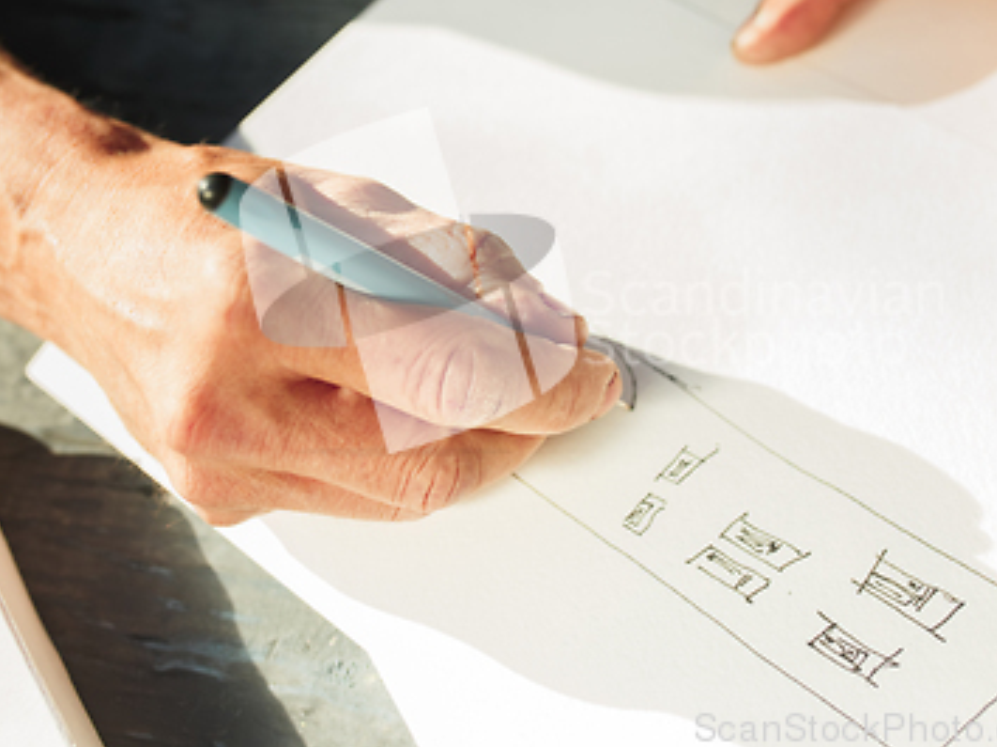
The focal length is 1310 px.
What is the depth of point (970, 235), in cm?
43.8
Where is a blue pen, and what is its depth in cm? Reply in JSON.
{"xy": [350, 257], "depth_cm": 34.1}
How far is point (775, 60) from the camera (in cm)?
48.9
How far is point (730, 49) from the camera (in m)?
0.493
